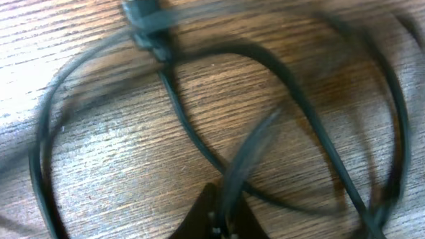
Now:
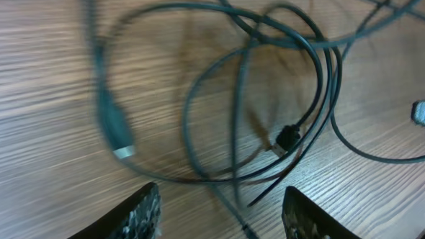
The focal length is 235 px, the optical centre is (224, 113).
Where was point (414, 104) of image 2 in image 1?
out of view
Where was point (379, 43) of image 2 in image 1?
out of view
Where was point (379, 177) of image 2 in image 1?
out of view
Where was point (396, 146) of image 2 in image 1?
out of view
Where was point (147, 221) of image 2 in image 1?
on the gripper
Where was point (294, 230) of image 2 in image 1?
on the gripper
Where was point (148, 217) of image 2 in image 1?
on the gripper
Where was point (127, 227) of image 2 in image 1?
on the gripper
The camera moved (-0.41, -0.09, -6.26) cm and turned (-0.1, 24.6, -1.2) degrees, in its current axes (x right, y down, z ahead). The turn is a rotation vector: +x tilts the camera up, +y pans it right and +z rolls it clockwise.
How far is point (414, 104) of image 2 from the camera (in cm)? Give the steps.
In image 1: out of view, so can't triangulate
Depth by eye ≈ 18.0 cm
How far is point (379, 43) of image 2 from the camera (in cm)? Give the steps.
In image 1: out of view, so can't triangulate
Depth by eye ≈ 27.7 cm
